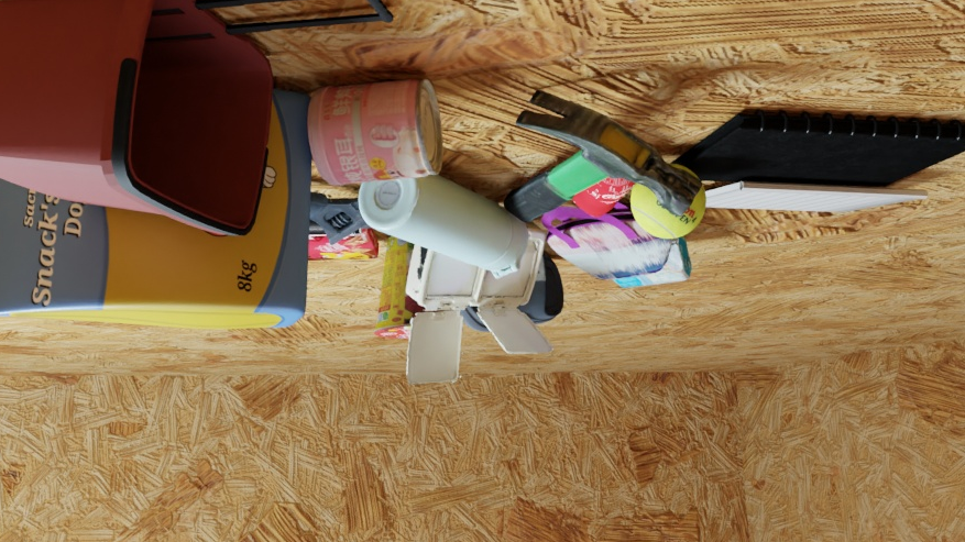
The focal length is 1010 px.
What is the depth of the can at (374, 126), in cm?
68.3
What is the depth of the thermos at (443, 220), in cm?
93.5
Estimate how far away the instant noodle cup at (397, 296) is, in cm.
114.9
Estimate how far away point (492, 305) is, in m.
1.008
